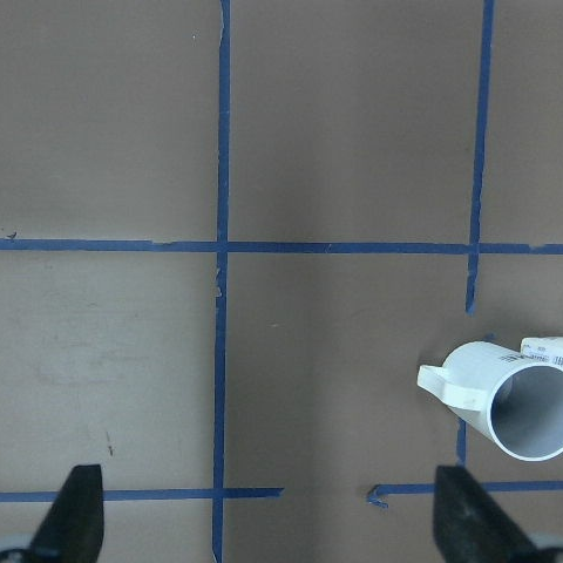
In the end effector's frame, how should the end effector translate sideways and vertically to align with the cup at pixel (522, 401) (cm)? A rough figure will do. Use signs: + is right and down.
27, 9
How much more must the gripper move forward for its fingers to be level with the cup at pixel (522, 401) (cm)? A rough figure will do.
34
